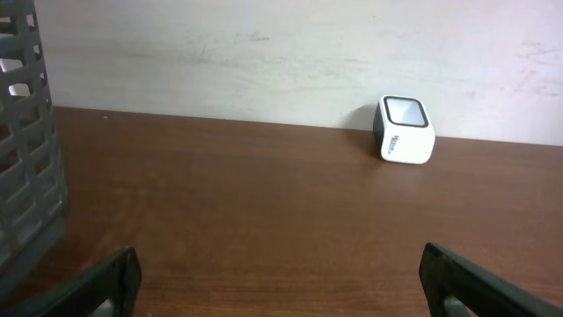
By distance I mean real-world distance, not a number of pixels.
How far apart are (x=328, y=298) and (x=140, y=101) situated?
0.56m

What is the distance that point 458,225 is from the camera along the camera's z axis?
14.98 inches

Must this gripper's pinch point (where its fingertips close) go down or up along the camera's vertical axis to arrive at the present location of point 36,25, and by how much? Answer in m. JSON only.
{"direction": "up", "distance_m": 0.141}

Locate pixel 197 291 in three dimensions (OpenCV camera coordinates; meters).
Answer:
(-0.081, 0.125, 0.268)

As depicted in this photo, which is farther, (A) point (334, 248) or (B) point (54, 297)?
(A) point (334, 248)

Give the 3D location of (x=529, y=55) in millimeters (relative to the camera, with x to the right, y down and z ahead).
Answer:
(480, -203, 551)

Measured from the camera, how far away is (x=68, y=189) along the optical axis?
1.244ft

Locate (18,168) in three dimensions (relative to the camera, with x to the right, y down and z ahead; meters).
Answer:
(-0.215, 0.008, 0.229)

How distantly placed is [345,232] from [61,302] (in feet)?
1.05

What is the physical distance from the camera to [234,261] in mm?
302

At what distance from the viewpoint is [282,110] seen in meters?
0.62

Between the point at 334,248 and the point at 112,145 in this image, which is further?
the point at 112,145

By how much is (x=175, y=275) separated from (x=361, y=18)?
51.3 centimetres

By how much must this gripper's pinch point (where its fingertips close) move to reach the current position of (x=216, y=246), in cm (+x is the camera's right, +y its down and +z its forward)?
(-7.3, 6.3, 22.3)

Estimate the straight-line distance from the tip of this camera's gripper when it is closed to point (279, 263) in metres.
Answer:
0.22

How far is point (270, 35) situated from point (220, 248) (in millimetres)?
408

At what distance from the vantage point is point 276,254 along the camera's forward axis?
1.033ft

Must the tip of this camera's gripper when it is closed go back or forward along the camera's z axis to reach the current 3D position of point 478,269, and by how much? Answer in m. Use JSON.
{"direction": "back", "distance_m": 0.020}

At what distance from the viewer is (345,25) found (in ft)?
1.75

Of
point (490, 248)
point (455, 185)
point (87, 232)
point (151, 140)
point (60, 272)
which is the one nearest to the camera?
point (60, 272)

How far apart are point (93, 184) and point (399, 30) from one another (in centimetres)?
57.5

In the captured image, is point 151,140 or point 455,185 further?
point 151,140

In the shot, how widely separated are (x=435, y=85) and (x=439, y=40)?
8.8 cm

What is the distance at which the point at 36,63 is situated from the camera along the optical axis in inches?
9.19

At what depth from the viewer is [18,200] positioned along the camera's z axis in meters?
0.23

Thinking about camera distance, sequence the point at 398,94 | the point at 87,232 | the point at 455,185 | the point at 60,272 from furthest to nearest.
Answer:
1. the point at 398,94
2. the point at 455,185
3. the point at 87,232
4. the point at 60,272

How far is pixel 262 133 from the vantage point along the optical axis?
58.0cm
